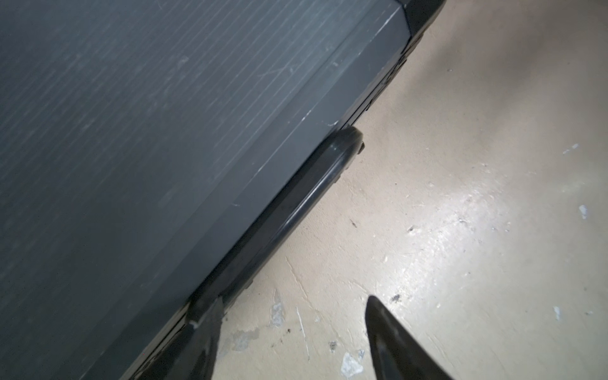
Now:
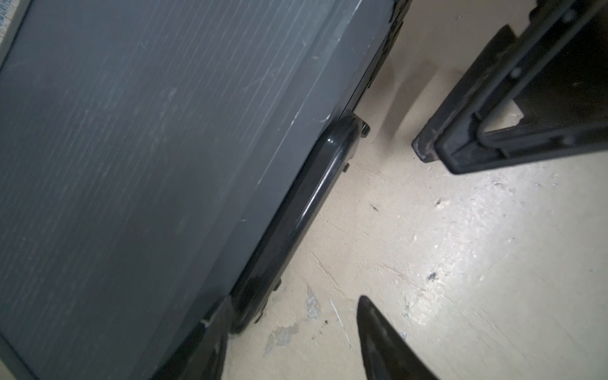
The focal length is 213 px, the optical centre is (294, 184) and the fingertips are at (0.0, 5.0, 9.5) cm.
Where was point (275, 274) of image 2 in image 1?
[256, 268]
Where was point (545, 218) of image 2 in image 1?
[496, 259]
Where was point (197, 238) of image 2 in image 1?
[180, 215]
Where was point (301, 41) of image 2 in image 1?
[325, 46]
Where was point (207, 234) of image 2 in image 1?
[192, 213]
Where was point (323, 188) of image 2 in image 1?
[319, 189]
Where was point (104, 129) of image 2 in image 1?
[96, 79]
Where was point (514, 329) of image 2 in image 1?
[459, 357]
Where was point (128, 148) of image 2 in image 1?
[120, 106]
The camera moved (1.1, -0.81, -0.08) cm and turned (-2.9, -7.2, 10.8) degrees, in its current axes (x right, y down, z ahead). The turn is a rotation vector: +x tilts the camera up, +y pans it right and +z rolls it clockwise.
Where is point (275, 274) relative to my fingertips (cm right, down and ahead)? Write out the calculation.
Match in image 1: (256, 268)
Lens distortion: small
With the camera's turn undone = (256, 268) rotated by (2.9, 7.2, -10.8) degrees = (298, 258)
Disparity in x = 298 − 275 = 23 px
Pixels from centre = 298 − 294 = 4 px
Depth = (focal length × move right − pixels from centre × move ahead) / disparity = (213 × 1.1 − 4 × (-0.08)) / 23 = (234.3 − (-0.32)) / 23 = 234.62 / 23 = 10.2 cm
Right of the camera ≈ -0.9 cm
Down from the camera ≈ 4.1 cm
From the fingertips = (right, down, depth) − fingertips = (-0.9, 4.1, 10.2) − (0.0, 5.0, 9.5) = (-0.9, -0.9, 0.7) cm
Would closing now pinch that exact spot? maybe
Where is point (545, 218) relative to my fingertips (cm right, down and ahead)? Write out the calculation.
Match in image 1: (496, 259)
Lens distortion: small
With the camera's turn undone = (496, 259) rotated by (2.9, 7.2, -10.8) degrees = (562, 210)
Disparity in x = 562 − 545 = 17 px
Pixels from centre = 562 − 294 = 268 px
Depth = (focal length × move right − pixels from centre × move ahead) / disparity = (213 × 1.1 − 268 × (-0.08)) / 17 = (234.3 − (-21.44)) / 17 = 255.74 / 17 = 15.0 cm
Right of the camera ≈ 17.8 cm
Down from the camera ≈ 2.3 cm
From the fingertips = (right, down, depth) − fingertips = (17.8, 2.3, 15.0) − (0.0, 5.0, 9.5) = (17.8, -2.7, 5.5) cm
Would closing now pinch that exact spot? no
